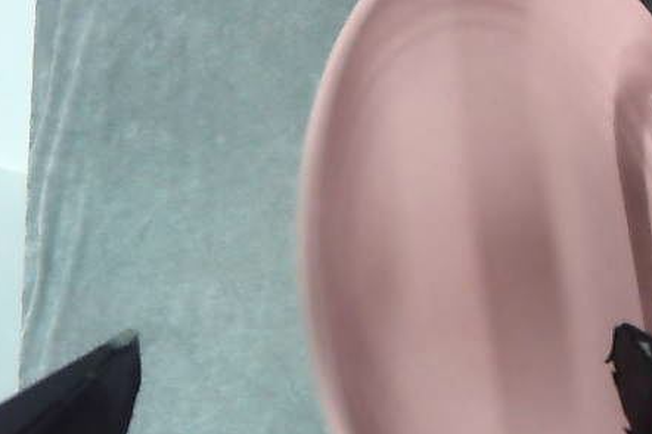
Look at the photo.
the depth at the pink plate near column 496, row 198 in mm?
about 208 millimeters
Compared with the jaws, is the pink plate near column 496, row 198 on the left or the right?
right
